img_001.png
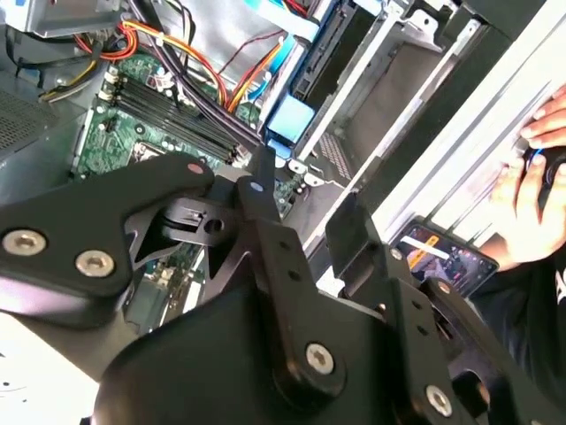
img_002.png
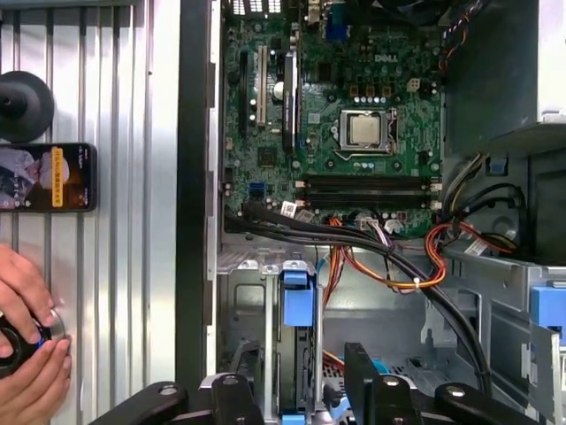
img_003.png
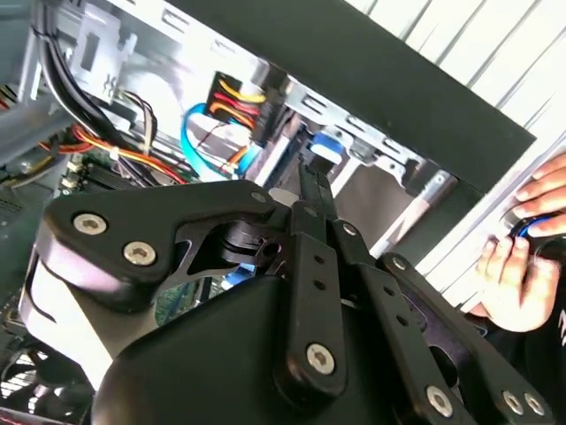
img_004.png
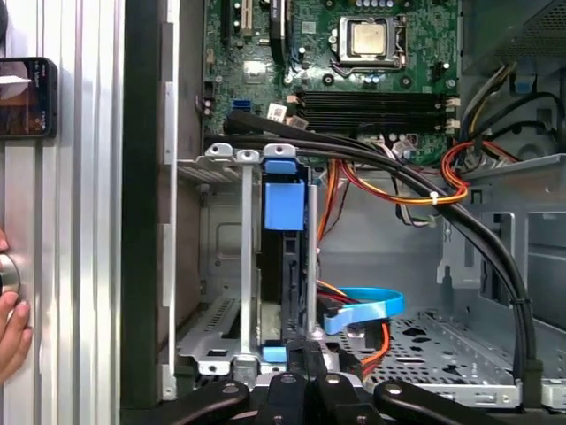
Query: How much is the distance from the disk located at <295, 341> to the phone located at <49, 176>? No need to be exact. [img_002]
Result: Best guess: 341 mm.
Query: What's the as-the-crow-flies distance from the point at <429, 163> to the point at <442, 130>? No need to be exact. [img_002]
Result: Roughly 43 mm in a straight line.
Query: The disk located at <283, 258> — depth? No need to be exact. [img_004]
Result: Looks like 200 mm.
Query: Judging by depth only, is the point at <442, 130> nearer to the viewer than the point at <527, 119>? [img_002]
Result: nope
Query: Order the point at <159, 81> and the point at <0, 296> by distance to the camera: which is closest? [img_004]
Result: The point at <159, 81> is nearer.
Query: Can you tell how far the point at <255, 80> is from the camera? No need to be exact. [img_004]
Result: About 334 mm from the camera.
